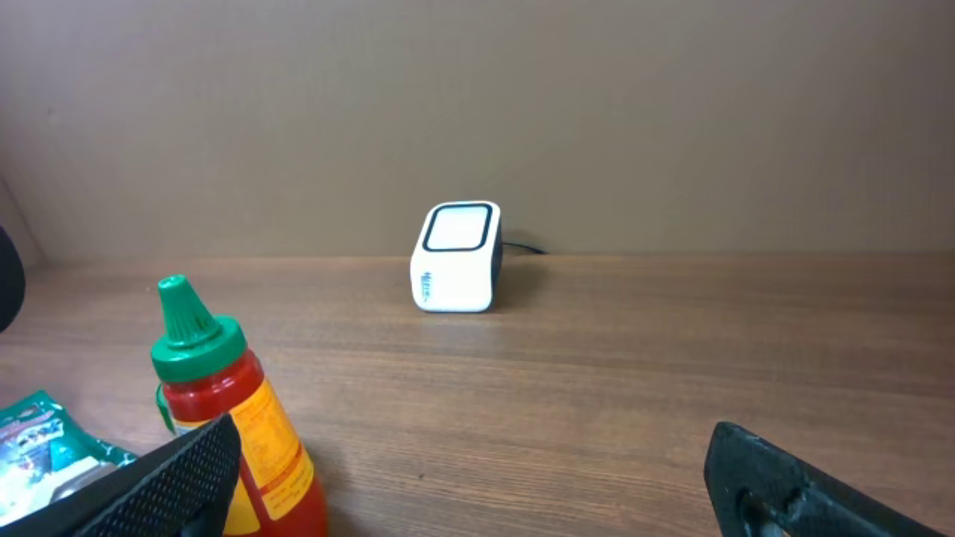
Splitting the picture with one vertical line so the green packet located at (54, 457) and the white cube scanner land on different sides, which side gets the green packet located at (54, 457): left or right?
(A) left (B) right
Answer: A
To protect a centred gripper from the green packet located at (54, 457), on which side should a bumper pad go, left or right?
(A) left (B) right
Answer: A
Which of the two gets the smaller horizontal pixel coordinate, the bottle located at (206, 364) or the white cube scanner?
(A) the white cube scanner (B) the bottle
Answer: B
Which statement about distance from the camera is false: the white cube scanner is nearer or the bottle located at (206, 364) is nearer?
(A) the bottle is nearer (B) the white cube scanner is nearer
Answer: B
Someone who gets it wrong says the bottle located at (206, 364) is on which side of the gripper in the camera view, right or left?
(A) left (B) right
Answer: B
